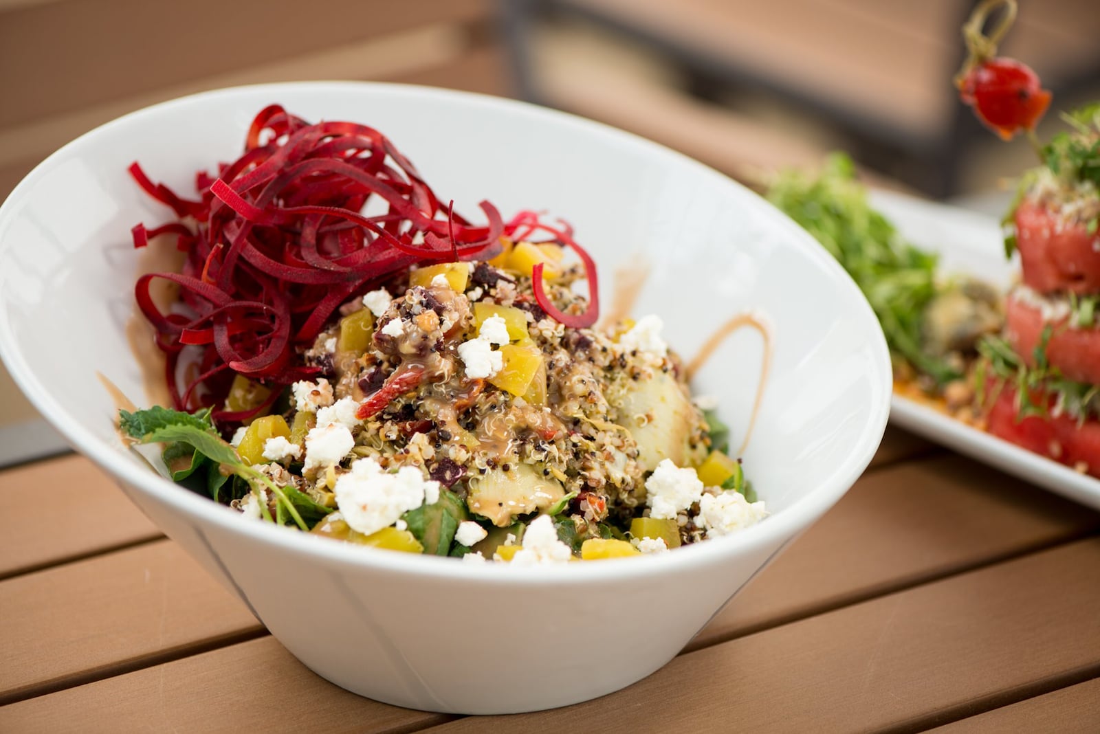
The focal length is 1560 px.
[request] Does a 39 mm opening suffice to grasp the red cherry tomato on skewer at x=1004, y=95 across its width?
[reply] yes
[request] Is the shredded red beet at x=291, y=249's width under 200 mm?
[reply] yes
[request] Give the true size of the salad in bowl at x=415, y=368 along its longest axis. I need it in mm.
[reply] 176
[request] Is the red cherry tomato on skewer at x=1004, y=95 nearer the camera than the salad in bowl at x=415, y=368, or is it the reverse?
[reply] salad in bowl
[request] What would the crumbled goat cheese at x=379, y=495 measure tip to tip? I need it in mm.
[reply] 24
